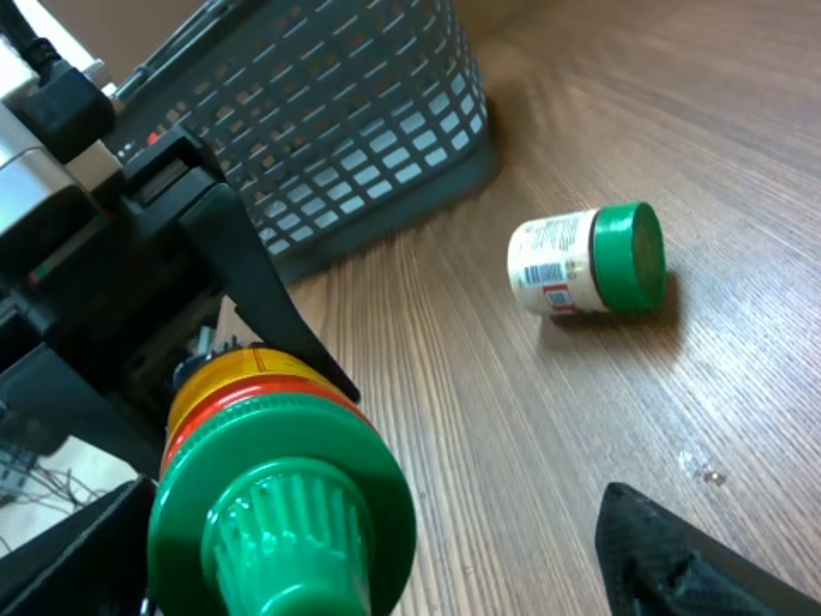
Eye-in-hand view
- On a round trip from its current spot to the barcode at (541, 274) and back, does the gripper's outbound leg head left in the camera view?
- No
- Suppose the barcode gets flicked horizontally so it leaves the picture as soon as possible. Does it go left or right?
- Right
